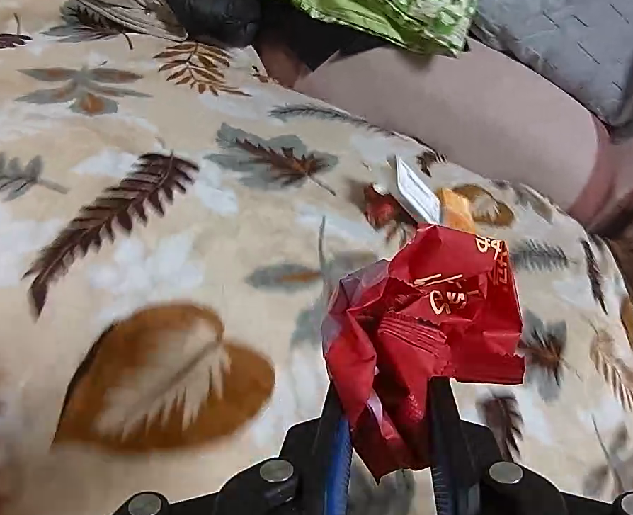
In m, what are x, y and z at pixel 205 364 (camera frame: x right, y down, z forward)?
(-0.078, 0.073, 0.290)

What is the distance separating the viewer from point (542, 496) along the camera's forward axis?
2.44 inches

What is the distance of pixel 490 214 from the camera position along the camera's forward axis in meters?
0.644

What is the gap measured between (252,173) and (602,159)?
786 mm

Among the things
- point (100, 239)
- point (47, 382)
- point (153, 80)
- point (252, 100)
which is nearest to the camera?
point (47, 382)

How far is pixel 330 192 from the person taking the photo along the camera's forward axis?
0.495 metres

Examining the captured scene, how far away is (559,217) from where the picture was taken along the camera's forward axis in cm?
77.4

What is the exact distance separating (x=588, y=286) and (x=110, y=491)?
0.713 metres

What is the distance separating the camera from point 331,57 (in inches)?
26.37

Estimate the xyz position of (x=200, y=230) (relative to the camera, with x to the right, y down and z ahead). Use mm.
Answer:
(-103, -24, 375)

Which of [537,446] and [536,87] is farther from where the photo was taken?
[536,87]

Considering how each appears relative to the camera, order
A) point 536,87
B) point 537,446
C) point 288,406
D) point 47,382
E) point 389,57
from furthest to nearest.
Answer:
1. point 536,87
2. point 389,57
3. point 537,446
4. point 288,406
5. point 47,382

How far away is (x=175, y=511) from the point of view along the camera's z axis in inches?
2.77

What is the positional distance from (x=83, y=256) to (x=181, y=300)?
86 millimetres

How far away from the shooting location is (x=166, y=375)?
0.890ft

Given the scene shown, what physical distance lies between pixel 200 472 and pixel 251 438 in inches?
1.69

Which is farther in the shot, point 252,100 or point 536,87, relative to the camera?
point 536,87

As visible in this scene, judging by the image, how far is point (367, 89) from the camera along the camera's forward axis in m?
0.689

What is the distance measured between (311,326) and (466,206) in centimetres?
32.5

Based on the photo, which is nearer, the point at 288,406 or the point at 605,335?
the point at 288,406

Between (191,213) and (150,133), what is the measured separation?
0.404 ft

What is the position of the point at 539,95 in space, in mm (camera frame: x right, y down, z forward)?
(438, -336, 751)

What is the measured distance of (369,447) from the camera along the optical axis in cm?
10.1
